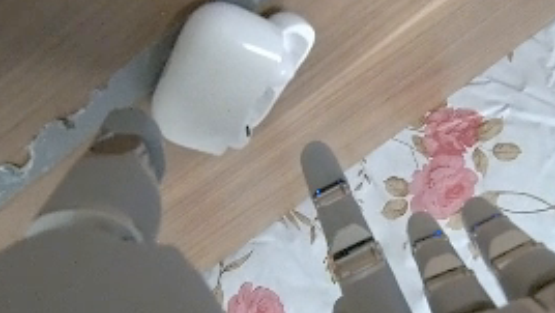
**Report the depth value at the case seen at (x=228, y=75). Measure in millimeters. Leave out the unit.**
168

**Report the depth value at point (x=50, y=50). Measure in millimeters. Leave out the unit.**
150

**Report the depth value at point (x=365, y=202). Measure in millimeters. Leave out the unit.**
414

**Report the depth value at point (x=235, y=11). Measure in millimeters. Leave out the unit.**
163

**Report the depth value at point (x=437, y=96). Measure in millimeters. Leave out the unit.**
394

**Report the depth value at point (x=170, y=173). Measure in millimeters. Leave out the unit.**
246

